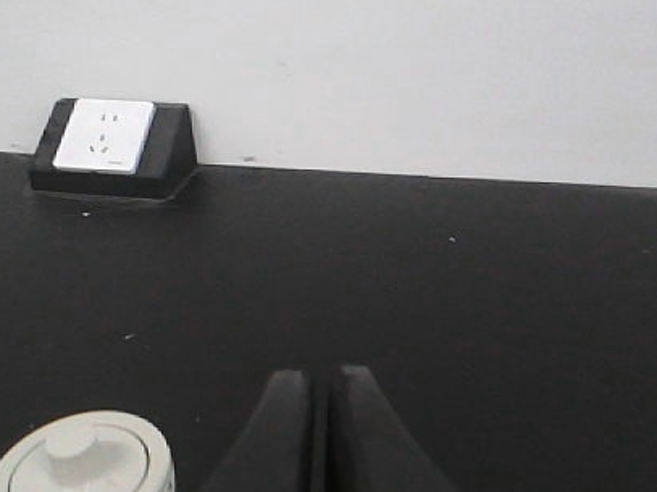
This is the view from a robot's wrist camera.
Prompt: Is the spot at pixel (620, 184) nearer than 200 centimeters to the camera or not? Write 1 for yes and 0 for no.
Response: 1

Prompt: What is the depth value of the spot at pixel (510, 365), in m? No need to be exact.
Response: That's 0.55 meters.

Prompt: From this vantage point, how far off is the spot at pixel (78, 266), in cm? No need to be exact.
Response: Close to 68 centimeters.

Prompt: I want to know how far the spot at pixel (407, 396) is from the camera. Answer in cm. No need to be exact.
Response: About 52 centimeters from the camera.

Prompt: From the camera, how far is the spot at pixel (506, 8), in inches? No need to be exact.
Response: About 28 inches.

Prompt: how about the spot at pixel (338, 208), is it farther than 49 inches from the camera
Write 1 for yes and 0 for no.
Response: 0

